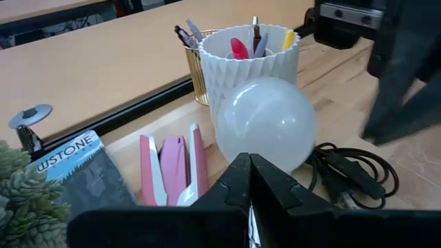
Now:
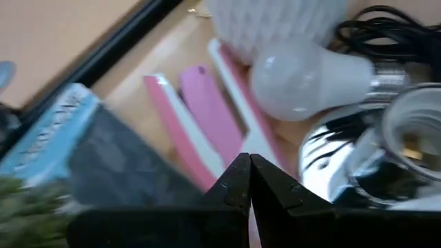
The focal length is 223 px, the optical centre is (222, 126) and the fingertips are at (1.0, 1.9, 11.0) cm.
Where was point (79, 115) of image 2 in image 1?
[84, 152]
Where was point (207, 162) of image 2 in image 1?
[158, 198]
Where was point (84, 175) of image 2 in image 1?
[70, 193]
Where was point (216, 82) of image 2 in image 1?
[185, 151]
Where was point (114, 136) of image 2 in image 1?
[103, 171]
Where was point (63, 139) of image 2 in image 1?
[65, 165]
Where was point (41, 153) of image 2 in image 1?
[45, 172]
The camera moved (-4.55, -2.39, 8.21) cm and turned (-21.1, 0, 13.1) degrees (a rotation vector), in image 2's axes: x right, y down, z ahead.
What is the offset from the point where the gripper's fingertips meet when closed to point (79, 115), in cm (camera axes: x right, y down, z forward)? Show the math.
Same point in image 1: (84, 152)
Lens distortion: small, but the point shifts too little to triangulate reliably
Depth by eye ≈ 22.5 cm
Right of the camera ≈ -14.6 cm
Down from the camera ≈ -1.2 cm
Offset = (right, down, depth) - fingertips = (-14.6, -1.2, 22.5) - (1.0, 1.9, 11.0) = (-15.6, -3.1, 11.5) cm
Between the fingers? no
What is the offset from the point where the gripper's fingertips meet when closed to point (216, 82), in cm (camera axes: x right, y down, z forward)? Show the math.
Same point in image 1: (185, 151)
Lens distortion: small
Corrected for the turn = (185, 151) rotated by (21.1, 0, -13.1) degrees = (181, 76)
Shift in x = 181 - 216 = -35 px
Pixels from centre = 181 - 222 = -41 px
Depth = (focal length * move right - pixels from centre * move ahead) / shift = (223 * (-4.55) - (-41) * 8.21) / (-35) = (-1014.65 - (-336.61)) / (-35) = -678.04 / (-35) = 19.4 cm
Right of the camera = (x - centre x) * depth / focal length = (216 - 222) * 19.4 / 223 = -0.5 cm
Down from the camera = (y - centre y) * depth / focal length = (82 - 126) * 19.4 / 223 = -3.8 cm
Offset = (right, down, depth) - fingertips = (-0.5, -3.8, 19.4) - (1.0, 1.9, 11.0) = (-1.5, -5.7, 8.4) cm
Between the fingers? no
